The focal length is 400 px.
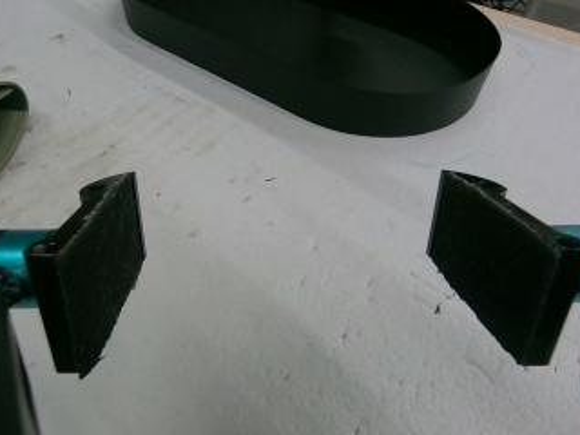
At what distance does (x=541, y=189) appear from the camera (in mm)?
213

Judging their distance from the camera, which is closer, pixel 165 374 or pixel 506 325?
pixel 506 325

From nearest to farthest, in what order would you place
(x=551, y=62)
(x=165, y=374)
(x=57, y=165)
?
(x=165, y=374), (x=57, y=165), (x=551, y=62)

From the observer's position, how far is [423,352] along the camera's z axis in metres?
0.15

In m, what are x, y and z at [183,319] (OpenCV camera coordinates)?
(-0.042, 0.040, 0.152)

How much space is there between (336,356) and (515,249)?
0.271 feet

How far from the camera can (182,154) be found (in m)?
0.21

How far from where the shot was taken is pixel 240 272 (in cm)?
16.8

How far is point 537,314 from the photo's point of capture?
8.0 centimetres

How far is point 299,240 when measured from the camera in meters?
0.18

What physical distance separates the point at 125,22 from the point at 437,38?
0.24 metres

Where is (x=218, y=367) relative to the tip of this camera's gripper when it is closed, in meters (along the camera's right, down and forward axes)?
(-0.025, 0.048, 0.029)

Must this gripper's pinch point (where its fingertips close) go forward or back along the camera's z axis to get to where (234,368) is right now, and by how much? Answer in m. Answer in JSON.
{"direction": "forward", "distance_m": 0.029}

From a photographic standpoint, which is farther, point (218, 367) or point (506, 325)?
point (218, 367)

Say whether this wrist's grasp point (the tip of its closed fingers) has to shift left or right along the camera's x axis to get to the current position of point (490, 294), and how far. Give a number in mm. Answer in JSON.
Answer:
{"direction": "right", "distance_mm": 47}

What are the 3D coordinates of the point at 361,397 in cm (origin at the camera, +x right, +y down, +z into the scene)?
(2.5, 6.3, 14.0)

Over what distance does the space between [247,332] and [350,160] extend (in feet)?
0.37

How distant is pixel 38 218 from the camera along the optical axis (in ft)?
0.58

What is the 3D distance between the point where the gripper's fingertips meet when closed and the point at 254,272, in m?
0.06

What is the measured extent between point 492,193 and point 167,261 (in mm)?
126

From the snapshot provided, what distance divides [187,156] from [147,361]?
111 mm

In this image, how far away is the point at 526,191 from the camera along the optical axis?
211 millimetres

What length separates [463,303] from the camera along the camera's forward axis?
0.545 feet

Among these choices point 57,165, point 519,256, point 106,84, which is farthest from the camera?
point 106,84

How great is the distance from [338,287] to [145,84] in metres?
0.18

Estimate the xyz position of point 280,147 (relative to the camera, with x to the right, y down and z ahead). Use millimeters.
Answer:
(-6, -39, 220)
